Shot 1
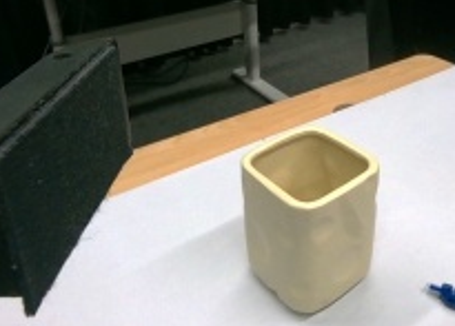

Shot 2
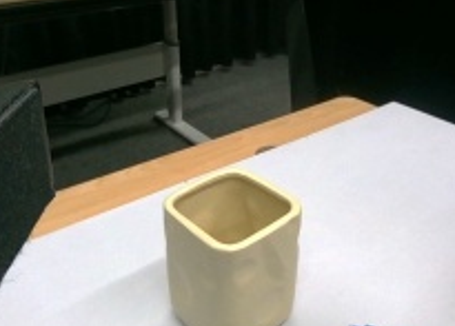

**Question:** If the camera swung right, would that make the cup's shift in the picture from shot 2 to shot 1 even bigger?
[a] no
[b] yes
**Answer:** a

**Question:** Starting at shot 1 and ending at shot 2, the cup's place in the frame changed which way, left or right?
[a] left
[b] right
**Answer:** a

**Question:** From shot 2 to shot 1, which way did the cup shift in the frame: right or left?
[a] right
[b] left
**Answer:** a

